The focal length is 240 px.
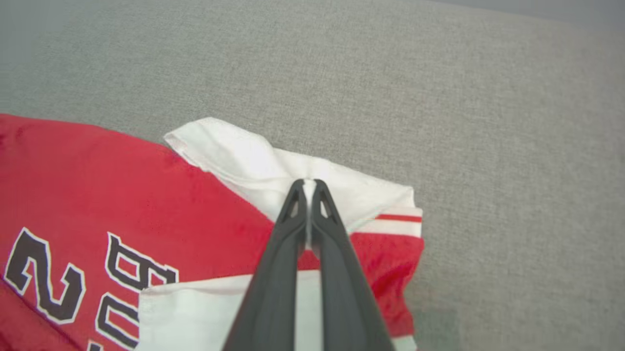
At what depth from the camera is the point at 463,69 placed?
0.19 metres

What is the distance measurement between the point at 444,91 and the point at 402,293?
0.15 meters

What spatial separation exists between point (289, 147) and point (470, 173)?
4.93 inches

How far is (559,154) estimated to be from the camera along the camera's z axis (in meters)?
0.16

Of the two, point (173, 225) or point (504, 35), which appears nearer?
point (173, 225)

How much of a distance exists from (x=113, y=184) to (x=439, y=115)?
0.25 meters

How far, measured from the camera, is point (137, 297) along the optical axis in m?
0.15

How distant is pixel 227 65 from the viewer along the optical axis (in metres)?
0.21

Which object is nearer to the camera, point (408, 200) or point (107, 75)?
point (408, 200)

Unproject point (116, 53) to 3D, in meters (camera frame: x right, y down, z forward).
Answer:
(-0.192, -0.118, 0.227)

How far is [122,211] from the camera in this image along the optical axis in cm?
17.0

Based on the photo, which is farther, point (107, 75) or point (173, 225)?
point (107, 75)

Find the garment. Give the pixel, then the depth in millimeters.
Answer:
[121,185], 176 millimeters

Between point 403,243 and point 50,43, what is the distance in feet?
1.34

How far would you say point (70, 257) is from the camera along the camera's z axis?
163 mm

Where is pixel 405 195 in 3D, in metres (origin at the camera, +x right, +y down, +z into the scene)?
(0.056, 0.013, 0.142)

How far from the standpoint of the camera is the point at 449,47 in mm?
200

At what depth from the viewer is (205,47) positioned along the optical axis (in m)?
0.22
